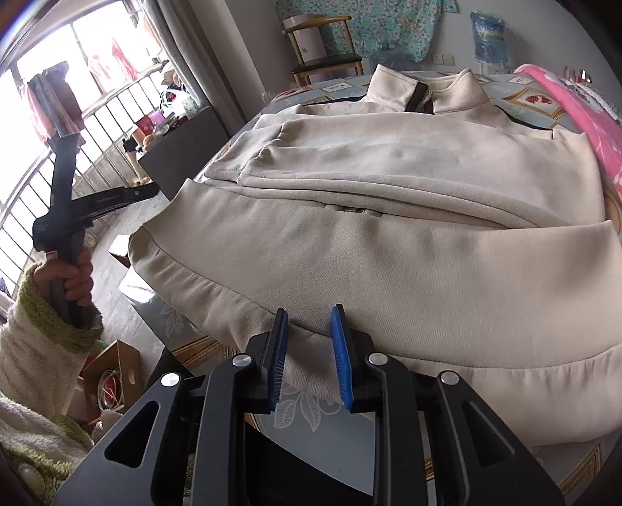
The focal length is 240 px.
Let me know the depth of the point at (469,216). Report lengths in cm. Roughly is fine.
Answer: 13
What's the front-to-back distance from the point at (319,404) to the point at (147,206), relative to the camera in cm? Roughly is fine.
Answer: 143
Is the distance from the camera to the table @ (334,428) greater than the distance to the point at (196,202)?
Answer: No
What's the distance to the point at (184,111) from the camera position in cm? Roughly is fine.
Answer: 113
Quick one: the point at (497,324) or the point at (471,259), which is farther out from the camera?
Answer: point at (471,259)
